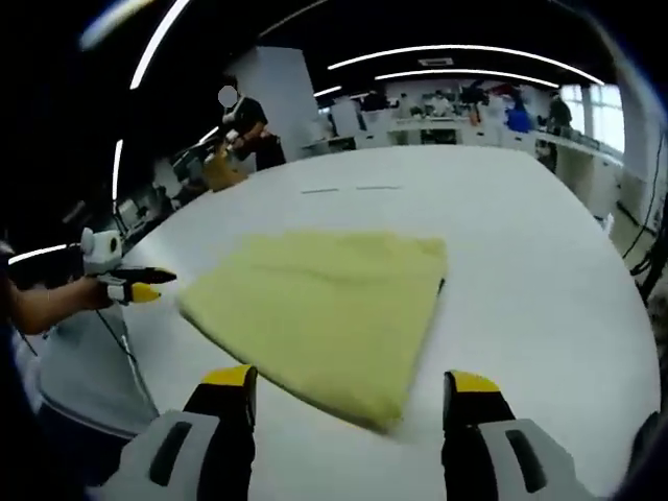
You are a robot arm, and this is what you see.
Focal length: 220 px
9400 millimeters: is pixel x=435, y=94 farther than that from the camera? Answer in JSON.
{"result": false}
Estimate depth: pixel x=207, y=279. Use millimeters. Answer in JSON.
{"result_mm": 343}
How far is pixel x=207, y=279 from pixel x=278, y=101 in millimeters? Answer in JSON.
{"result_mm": 2999}
